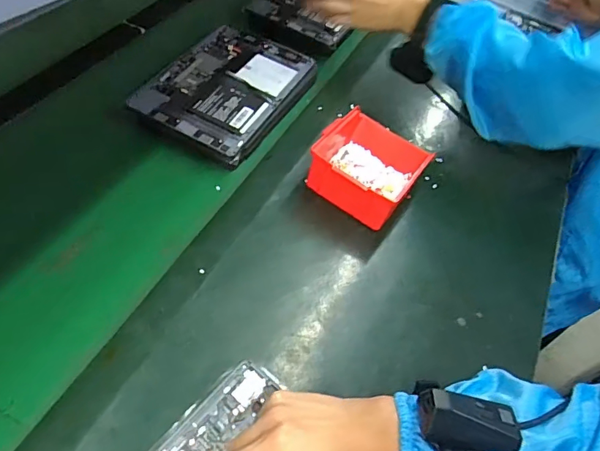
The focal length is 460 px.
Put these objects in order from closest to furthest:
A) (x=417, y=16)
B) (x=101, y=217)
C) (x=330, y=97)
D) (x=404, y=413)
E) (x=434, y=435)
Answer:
(x=434, y=435)
(x=404, y=413)
(x=101, y=217)
(x=417, y=16)
(x=330, y=97)

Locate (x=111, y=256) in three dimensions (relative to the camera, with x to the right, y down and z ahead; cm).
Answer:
(-20.7, 3.4, 50.5)

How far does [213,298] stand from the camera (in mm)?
474

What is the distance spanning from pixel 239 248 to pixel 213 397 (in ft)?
0.57

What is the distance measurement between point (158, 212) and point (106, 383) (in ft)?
0.68

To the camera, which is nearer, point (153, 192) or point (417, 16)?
point (153, 192)

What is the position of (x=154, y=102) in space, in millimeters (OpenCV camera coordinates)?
(-196, -166, 619)

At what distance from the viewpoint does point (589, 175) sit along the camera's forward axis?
68.7cm

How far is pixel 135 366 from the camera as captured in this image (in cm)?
41.8

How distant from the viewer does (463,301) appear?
537 mm

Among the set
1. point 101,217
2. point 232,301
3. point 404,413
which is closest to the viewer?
point 404,413

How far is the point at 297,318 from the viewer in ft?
1.54

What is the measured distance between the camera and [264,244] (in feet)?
1.73

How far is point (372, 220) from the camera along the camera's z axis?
1.850 ft

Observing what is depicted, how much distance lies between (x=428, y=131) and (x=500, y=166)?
12.8 centimetres

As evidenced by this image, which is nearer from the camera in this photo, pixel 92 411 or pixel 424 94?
pixel 92 411

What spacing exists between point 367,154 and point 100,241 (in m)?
0.36

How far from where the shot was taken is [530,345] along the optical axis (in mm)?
505

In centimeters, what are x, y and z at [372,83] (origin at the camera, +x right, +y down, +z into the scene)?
(12.1, -23.6, 76.8)

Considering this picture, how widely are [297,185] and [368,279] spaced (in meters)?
0.16

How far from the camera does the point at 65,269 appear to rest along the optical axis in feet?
1.61

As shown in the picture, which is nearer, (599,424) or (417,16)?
(599,424)

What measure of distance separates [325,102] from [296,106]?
0.206 feet
